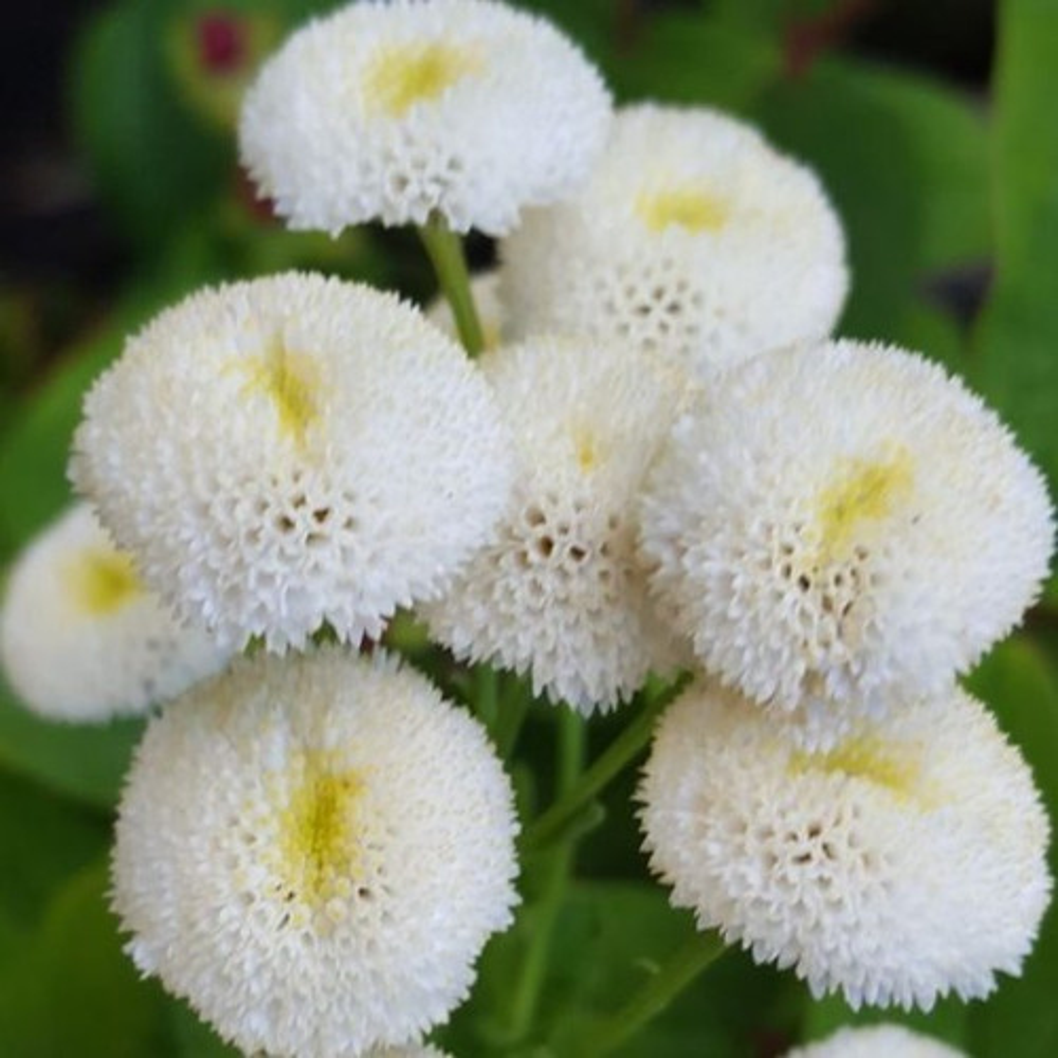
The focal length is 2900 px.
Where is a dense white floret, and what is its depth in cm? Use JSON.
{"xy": [293, 458], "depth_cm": 13.3}
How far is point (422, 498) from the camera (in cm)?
13.3
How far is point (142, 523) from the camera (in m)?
0.134
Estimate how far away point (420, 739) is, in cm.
13.8
